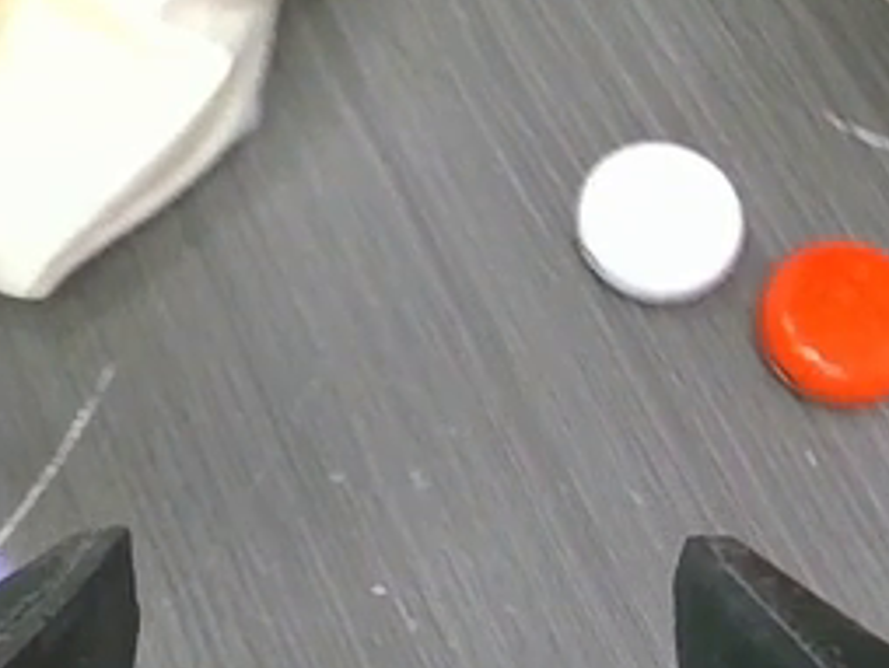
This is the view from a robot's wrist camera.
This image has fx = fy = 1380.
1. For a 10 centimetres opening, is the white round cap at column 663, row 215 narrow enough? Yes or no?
Yes.
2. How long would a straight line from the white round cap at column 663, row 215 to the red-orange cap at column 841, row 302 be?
Around 5.7 centimetres.
